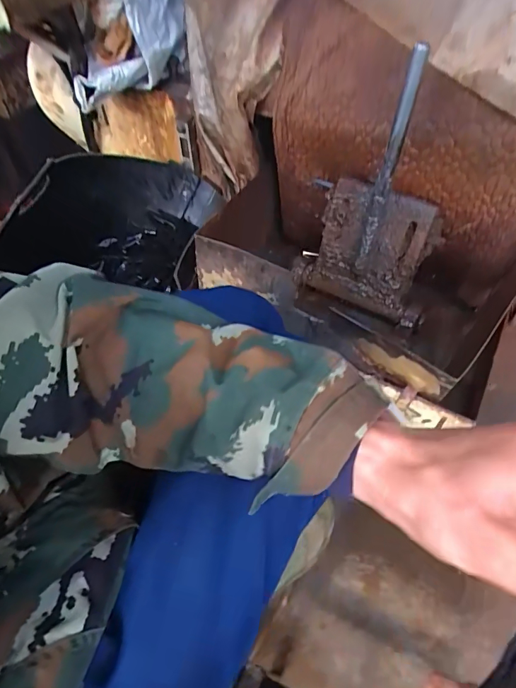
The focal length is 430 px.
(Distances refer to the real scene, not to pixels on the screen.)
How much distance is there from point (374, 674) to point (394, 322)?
0.863 m

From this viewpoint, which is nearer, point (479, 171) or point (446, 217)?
point (479, 171)

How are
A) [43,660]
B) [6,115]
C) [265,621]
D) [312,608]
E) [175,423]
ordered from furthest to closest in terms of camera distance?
[6,115], [312,608], [265,621], [175,423], [43,660]

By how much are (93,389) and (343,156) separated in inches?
21.64

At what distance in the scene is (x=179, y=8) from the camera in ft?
2.448

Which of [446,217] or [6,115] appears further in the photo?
[6,115]

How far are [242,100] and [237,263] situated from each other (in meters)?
0.272

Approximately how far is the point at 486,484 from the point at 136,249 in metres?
0.821

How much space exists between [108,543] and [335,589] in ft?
3.419

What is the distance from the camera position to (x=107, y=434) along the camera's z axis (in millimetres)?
316

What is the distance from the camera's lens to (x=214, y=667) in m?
0.308

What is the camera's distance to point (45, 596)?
0.248m

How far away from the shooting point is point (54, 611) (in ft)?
0.780

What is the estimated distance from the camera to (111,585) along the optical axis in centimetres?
25.7

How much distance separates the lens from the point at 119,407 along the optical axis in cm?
28.3

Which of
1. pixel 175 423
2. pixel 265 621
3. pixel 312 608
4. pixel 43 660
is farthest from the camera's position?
pixel 312 608

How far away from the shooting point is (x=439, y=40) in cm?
52.5

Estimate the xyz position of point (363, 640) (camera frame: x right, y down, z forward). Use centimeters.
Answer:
(25.7, 72.1, 104.2)

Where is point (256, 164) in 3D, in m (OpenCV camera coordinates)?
(-0.003, -0.305, 0.726)

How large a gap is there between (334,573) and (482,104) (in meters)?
1.111

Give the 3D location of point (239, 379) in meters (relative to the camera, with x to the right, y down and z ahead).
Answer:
(-0.011, 0.021, 0.252)

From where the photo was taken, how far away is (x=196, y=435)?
10.01 inches

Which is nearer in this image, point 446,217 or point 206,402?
point 206,402
